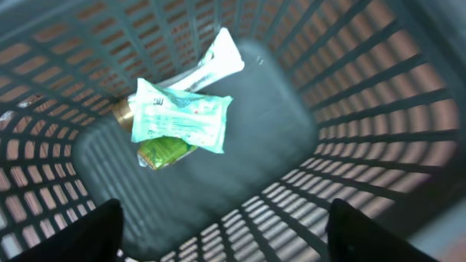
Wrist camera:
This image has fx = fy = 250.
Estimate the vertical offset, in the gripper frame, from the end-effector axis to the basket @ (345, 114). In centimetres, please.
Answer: The gripper's vertical error to the basket @ (345, 114), expressed in its own frame, is 6.3 cm down.
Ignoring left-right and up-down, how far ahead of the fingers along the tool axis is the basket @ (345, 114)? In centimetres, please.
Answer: Close to 23.4 cm.
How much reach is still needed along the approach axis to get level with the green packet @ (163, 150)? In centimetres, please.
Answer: 22.5 cm ahead.
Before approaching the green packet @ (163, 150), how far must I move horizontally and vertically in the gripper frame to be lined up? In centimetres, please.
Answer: To line the gripper up with the green packet @ (163, 150) in its own frame, it should move 8.1 cm to the left and 11.2 cm down.
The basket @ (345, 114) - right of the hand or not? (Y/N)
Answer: Y.
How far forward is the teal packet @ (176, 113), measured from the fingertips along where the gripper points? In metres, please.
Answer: Looks like 0.235 m.
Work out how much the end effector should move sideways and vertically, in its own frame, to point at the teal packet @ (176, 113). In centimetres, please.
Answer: To line the gripper up with the teal packet @ (176, 113) in its own frame, it should move 6.0 cm to the left and 6.1 cm down.
